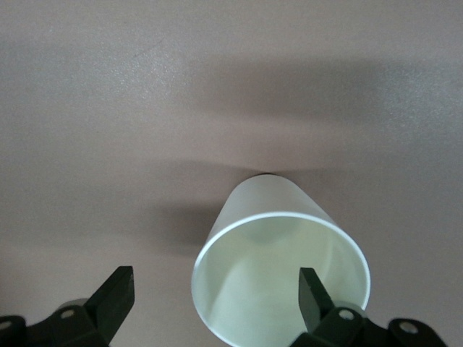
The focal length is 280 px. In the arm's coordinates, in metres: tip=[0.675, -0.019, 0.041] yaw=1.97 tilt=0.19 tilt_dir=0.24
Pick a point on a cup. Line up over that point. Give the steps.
Cup: at (270, 231)
Going straight down, the gripper lands at: (216, 282)
Offset right in the picture ~ 0.036 m
Offset up in the picture ~ 0.009 m
Picture right, in the arm's axes = (cos(yaw), sin(yaw)) = (cos(1.97), sin(1.97)) = (-0.389, 0.921)
Picture up, in the arm's axes = (-sin(yaw), cos(yaw)) = (-0.921, -0.389)
Move = offset right * picture right + offset up * picture up = 0.036 * (-0.389, 0.921) + 0.009 * (-0.921, -0.389) = (-0.022, 0.030) m
Goal = tip + move = (0.675, -0.019) + (-0.022, 0.030) = (0.653, 0.011) m
Distance to move = sqrt((-0.022)**2 + 0.030**2) = 0.037 m
Lined up to begin with (within 0.02 m)? 0.037 >= 0.02, so no
